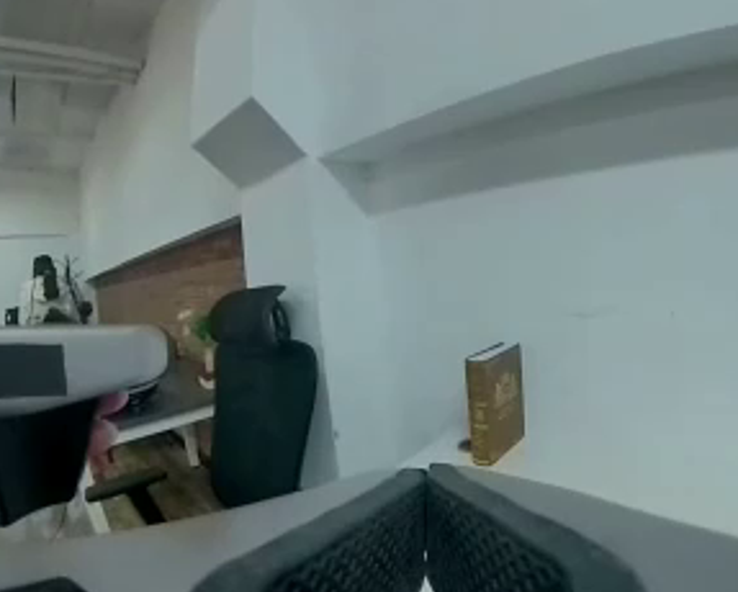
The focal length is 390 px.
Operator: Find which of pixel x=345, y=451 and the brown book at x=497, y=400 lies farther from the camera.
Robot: pixel x=345, y=451
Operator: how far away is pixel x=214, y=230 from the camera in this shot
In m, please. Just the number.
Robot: 1.67
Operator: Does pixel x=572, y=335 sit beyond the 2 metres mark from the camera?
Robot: nope
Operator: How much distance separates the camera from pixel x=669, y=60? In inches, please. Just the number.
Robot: 17
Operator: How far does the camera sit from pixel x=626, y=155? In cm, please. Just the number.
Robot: 58
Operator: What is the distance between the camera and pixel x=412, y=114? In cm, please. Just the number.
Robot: 73
